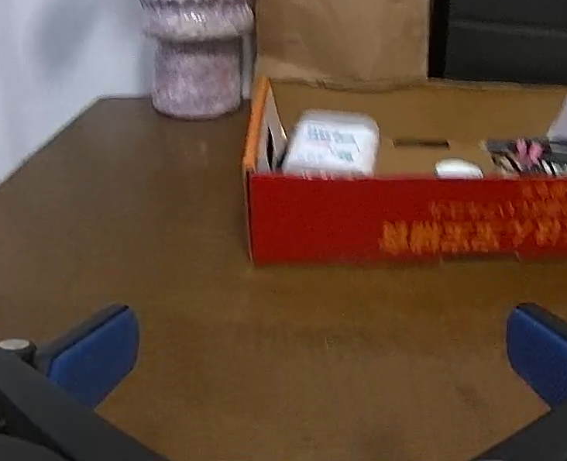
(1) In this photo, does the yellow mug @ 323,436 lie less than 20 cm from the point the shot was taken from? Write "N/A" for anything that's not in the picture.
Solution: N/A
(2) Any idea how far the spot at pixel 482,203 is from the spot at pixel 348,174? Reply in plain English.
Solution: The straight-line distance between the spot at pixel 482,203 and the spot at pixel 348,174 is 10 cm.
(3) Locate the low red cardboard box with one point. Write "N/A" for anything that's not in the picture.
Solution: 450,218
